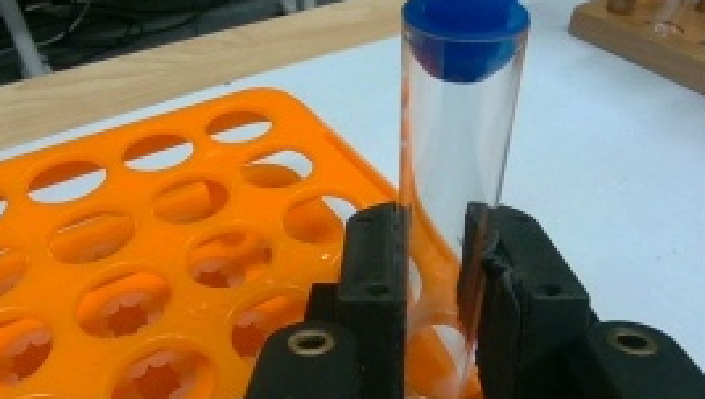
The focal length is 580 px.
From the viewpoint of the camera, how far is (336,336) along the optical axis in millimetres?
68

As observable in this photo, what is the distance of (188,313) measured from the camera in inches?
4.39

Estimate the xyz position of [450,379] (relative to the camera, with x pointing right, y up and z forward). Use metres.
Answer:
(0.015, -0.028, 0.088)

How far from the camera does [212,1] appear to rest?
75.41 inches

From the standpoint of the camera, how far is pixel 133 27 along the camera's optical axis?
1765 millimetres

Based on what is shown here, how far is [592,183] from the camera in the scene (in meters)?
0.218

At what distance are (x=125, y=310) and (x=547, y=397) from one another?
0.082 meters

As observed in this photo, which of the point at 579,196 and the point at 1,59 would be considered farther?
the point at 1,59

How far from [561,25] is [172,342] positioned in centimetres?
29.6

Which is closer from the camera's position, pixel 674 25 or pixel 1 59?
pixel 674 25

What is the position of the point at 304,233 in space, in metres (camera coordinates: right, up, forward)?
(-0.011, -0.008, 0.132)

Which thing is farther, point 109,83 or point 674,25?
point 109,83

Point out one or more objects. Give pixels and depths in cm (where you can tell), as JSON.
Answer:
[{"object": "orange rack", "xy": [88, 262], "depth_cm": 12.2}, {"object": "clear test tube", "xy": [458, 144]}]

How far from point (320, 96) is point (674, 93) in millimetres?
169

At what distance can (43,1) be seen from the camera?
5.928ft

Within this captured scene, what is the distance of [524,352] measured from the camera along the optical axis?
0.235 feet

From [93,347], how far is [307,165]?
83 millimetres

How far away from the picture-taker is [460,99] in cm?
5.9
